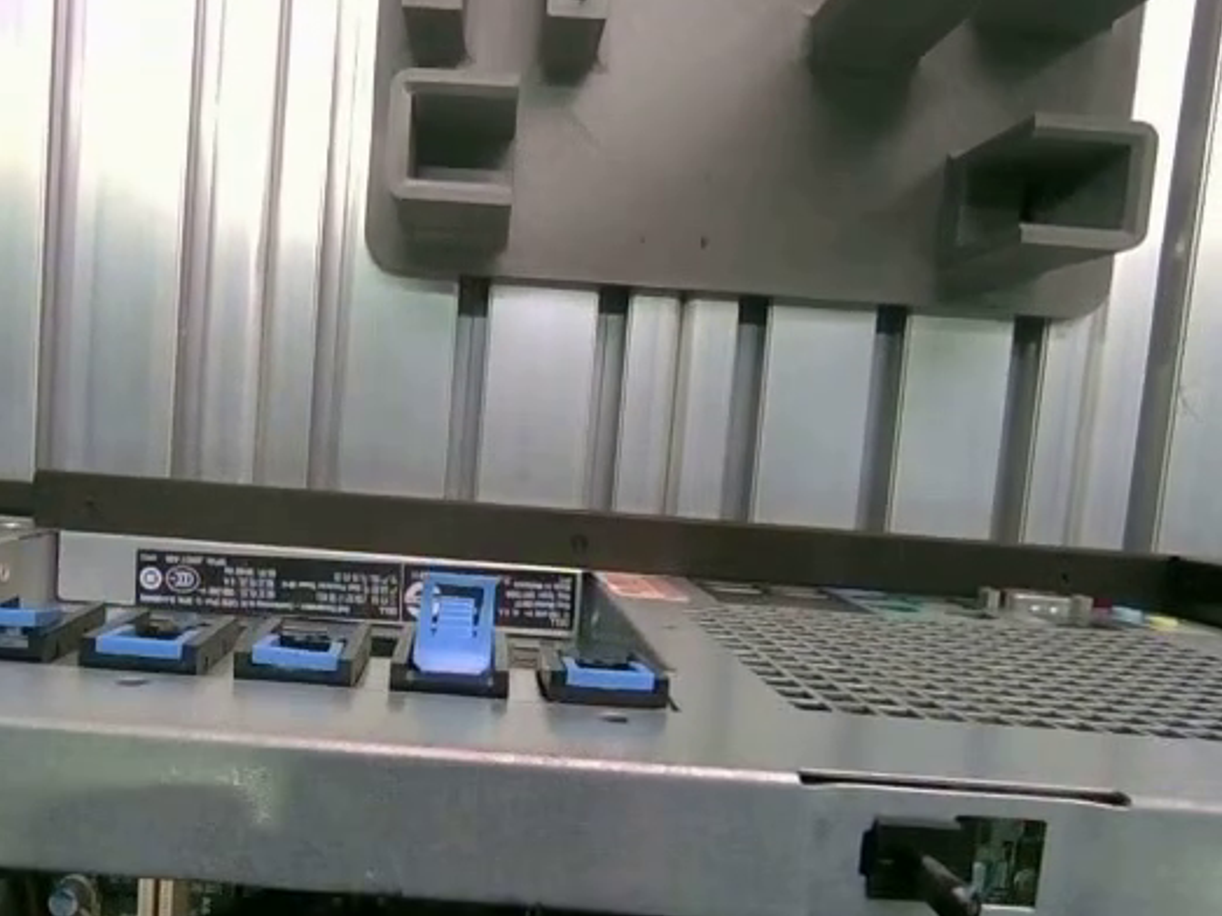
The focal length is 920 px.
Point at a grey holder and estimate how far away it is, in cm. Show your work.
Location: (1050, 195)
Edge pixels: (1047, 115), (1047, 269)
Apparent span = 269 − 115 = 154 px
Physical span ≈ 3.7 cm
Distance = focal length × physical span ÷ apparent span = 920 × 3.7 ÷ 154 = 22.1 cm
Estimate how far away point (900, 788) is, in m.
0.099
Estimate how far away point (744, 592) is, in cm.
23.3
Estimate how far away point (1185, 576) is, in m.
0.244
